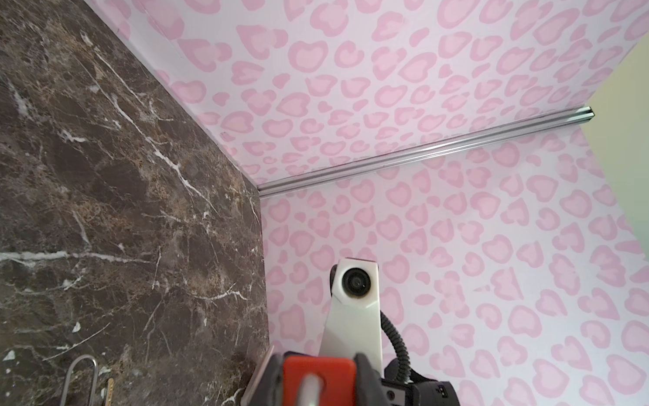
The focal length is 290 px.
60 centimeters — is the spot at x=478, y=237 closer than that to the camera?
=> no
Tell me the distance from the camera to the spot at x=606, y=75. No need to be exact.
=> approx. 73 centimeters
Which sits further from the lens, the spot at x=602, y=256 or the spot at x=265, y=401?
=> the spot at x=602, y=256
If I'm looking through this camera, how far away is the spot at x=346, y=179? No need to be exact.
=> approx. 91 centimeters
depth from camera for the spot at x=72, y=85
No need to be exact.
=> approx. 31 centimeters
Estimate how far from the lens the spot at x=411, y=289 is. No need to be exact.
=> approx. 79 centimeters
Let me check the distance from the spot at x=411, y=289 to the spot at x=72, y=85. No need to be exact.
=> approx. 77 centimeters
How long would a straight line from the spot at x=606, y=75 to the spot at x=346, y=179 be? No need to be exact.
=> approx. 68 centimeters
